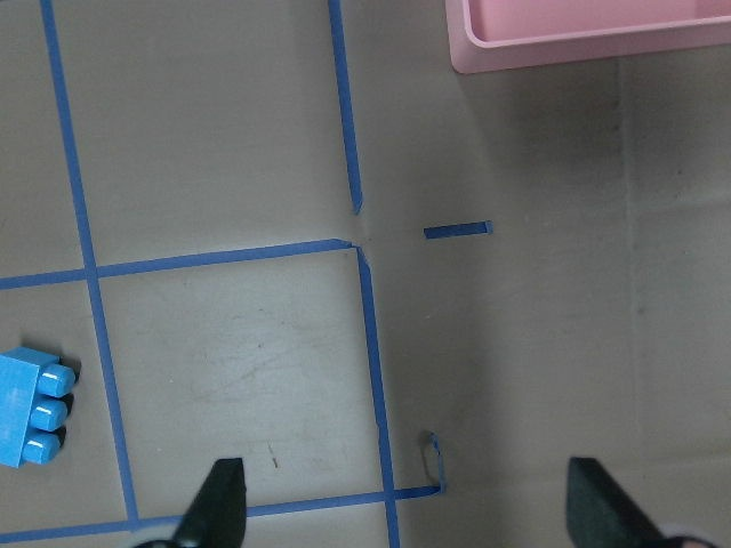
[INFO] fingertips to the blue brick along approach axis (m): 0.282
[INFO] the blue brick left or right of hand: left
